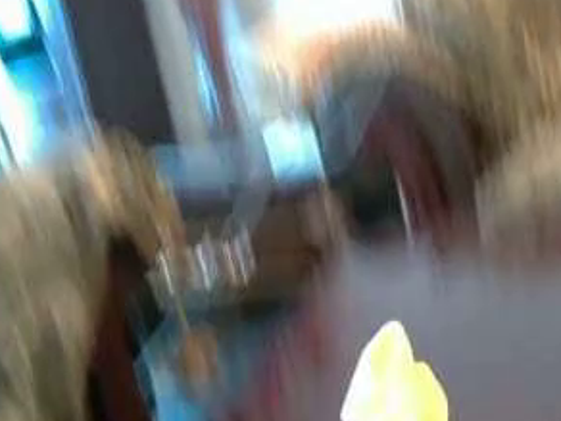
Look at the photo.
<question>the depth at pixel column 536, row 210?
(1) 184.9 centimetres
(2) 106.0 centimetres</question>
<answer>2</answer>
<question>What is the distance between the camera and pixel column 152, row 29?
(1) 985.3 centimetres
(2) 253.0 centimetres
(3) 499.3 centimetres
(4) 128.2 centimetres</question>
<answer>2</answer>
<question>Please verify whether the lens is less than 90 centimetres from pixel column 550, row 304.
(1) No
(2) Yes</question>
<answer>2</answer>
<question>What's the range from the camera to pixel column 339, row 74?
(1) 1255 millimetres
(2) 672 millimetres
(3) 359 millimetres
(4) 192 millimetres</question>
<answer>1</answer>
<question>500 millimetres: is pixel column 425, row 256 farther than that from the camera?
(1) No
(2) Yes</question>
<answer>2</answer>
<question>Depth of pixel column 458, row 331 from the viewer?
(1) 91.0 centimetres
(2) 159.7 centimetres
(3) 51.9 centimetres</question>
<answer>3</answer>
